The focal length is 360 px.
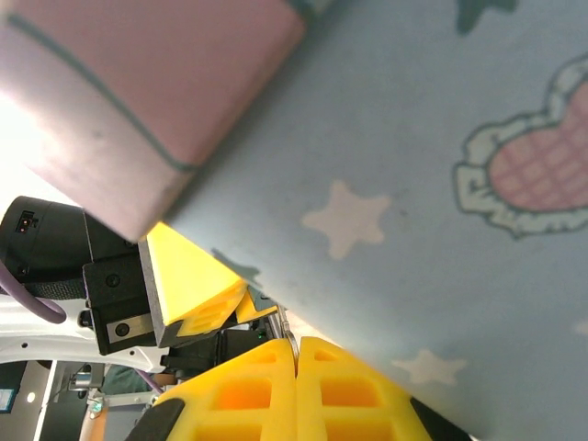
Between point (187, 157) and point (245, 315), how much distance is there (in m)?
0.111

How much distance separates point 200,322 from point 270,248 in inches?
3.23

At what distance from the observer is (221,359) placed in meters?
0.494

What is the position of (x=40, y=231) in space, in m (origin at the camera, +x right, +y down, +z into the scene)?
(-0.144, 0.005, 0.207)

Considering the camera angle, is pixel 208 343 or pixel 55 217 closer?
pixel 55 217

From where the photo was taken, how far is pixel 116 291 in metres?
0.156

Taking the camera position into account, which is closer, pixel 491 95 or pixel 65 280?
pixel 491 95

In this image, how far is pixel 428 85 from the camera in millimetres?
43

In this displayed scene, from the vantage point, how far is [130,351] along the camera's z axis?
0.443 meters

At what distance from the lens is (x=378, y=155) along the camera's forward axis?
0.046 meters

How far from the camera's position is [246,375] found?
0.072 meters

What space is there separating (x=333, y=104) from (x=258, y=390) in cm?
5.6

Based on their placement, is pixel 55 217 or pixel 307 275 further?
pixel 55 217

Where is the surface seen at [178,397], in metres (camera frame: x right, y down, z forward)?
(-0.020, 0.032, 0.064)

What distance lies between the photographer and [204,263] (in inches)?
4.12

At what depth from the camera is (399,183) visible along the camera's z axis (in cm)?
4.7
